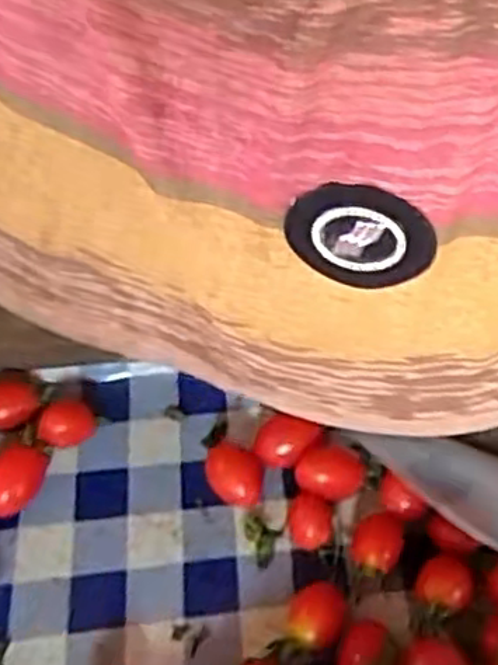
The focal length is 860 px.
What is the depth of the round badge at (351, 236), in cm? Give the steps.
Opposite edges: (284, 236), (436, 236)
True size ≈ 3.7 cm
Size in pixels = 436 - 284 = 152 px
Distance from the camera = focal length * true size / size in pixels = 860 * 3.7 / 152 = 20.9 cm
